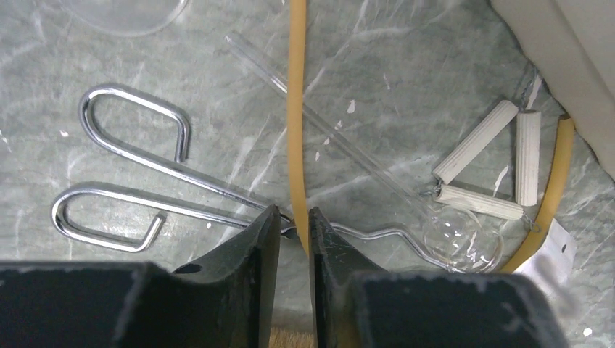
1. How far away from the viewer does the tan rubber tube near (562, 156) sit?
184 mm
2. Is the tan rubber tube near (562, 156) to the gripper's left or to its right?
Right
